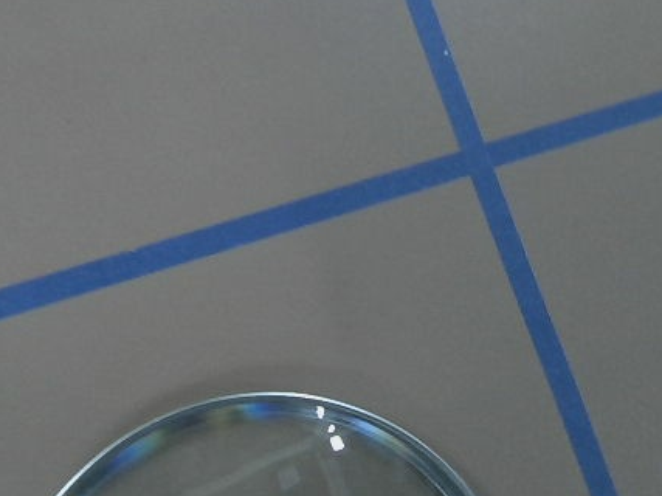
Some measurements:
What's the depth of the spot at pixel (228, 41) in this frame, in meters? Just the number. 0.269
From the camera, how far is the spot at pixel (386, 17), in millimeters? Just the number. 282
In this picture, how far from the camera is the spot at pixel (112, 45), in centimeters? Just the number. 26.2
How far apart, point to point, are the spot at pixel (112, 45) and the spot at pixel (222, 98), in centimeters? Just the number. 4.4
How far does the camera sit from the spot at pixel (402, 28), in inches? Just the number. 11.1
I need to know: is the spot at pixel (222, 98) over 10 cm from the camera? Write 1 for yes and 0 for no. 1
